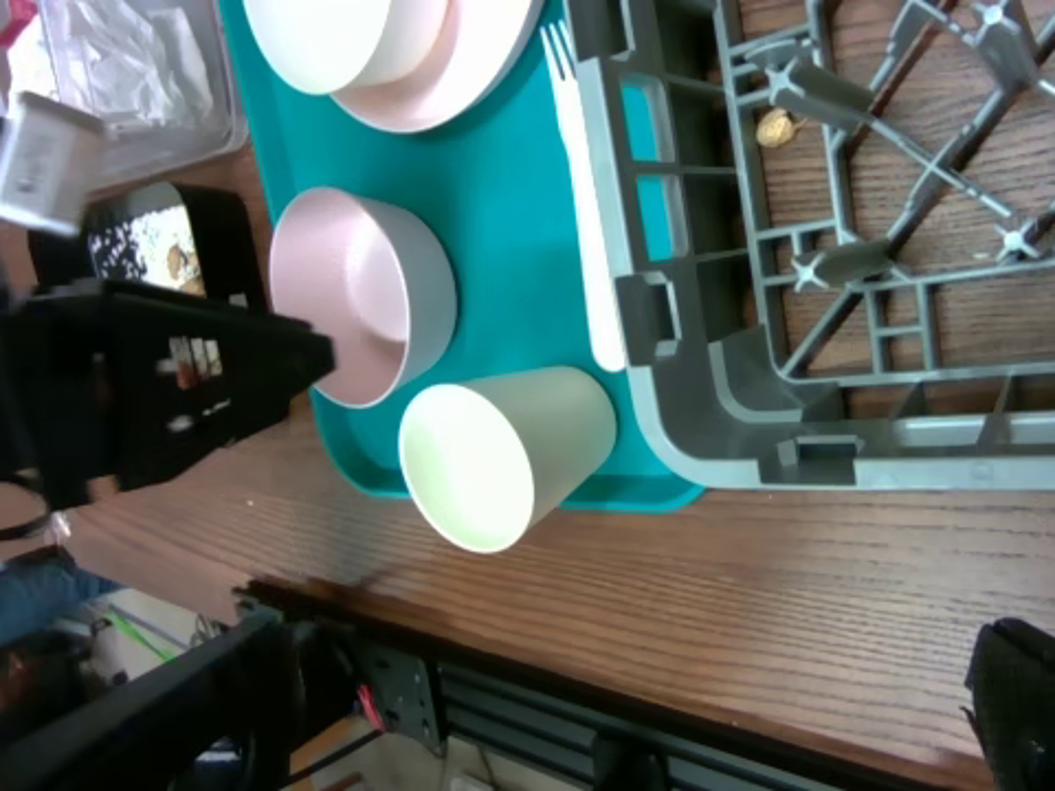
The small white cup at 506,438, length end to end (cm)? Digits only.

9.8

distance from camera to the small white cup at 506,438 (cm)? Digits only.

29.1

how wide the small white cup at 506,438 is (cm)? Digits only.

6.8

